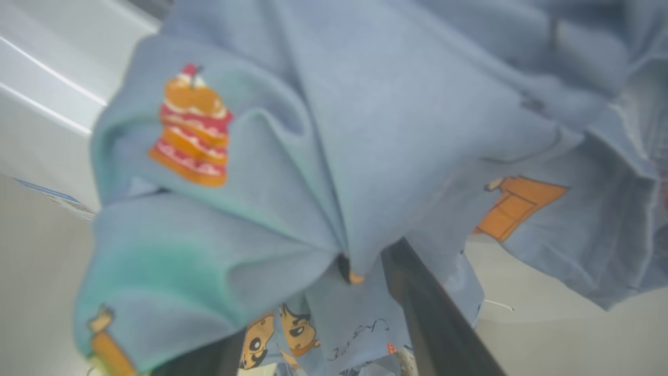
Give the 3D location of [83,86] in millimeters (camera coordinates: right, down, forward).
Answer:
(-121, -47, 118)

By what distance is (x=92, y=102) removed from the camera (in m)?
0.124

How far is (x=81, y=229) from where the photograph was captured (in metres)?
0.350

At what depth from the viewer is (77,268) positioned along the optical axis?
1.073 feet

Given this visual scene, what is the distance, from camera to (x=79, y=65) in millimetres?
106

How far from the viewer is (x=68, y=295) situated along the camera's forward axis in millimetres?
311

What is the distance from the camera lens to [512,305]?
287mm

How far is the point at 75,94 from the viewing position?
0.393 ft

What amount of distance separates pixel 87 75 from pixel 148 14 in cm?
5.8

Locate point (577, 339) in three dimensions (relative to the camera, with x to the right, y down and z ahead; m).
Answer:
(0.361, 0.231, 0.349)

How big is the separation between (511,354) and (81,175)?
51.7cm

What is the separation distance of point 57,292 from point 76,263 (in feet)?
0.131

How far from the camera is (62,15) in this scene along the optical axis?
0.087 m

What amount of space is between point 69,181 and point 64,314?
23.1cm

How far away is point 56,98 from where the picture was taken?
4.63 inches

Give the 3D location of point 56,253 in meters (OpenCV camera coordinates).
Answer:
(-0.382, 0.097, 0.331)
